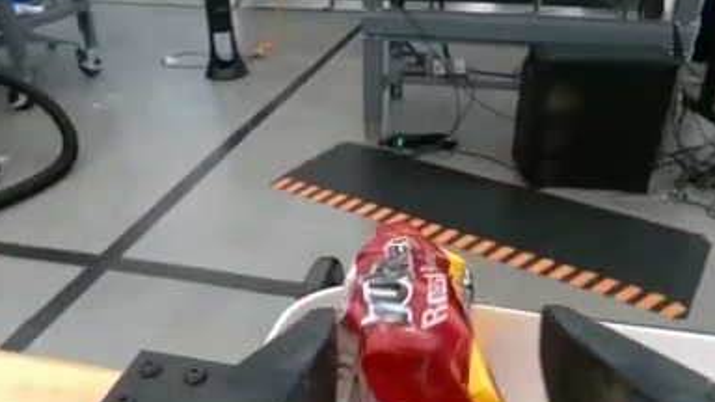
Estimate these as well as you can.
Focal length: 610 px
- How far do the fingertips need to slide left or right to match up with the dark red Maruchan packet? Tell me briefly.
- About 0.006 meters left.
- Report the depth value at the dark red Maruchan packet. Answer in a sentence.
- It's roughly 0.100 meters from the lens.
